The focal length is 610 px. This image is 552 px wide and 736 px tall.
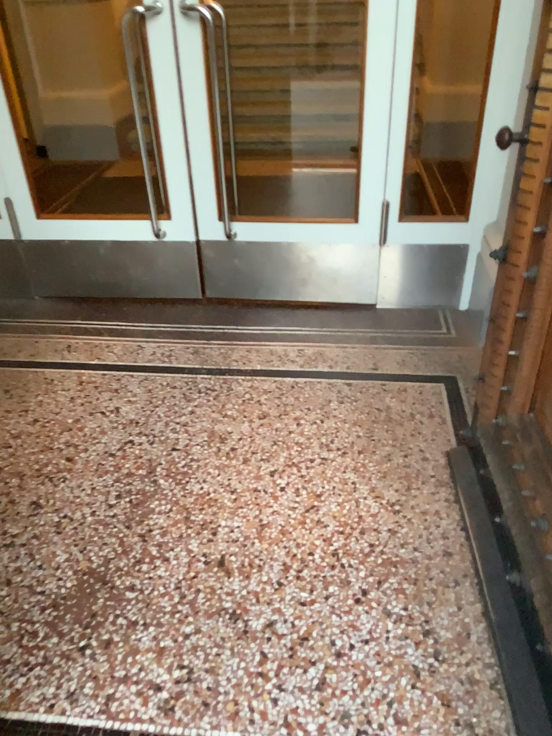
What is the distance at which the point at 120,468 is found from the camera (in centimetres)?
202

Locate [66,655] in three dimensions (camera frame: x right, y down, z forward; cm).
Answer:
(-51, 72, 148)

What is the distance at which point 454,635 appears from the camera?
4.86 ft

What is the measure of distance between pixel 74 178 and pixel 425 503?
4.00 metres

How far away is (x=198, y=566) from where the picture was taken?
1688 mm

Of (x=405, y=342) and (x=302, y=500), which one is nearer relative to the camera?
(x=302, y=500)

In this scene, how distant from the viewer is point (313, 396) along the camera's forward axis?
2.32m

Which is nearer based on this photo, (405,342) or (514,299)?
(514,299)

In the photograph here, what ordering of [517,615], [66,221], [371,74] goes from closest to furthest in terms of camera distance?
[517,615]
[371,74]
[66,221]

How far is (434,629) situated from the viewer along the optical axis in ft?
4.92

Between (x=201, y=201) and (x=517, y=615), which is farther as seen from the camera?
(x=201, y=201)

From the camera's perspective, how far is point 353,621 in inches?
60.1

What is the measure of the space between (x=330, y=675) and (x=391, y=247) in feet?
6.06

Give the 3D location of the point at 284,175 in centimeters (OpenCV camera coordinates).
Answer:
(7, -140, 460)

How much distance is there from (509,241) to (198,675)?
1.28 m

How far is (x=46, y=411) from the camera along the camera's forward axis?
7.53 ft

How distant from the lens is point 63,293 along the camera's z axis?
304 cm

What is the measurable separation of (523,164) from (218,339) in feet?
5.08

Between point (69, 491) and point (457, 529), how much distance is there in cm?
120

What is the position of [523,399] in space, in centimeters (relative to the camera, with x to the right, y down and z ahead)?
(62, 10, 151)

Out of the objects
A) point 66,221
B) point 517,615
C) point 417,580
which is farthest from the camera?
point 66,221

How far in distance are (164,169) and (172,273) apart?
0.50 m

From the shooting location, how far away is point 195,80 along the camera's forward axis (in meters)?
2.44
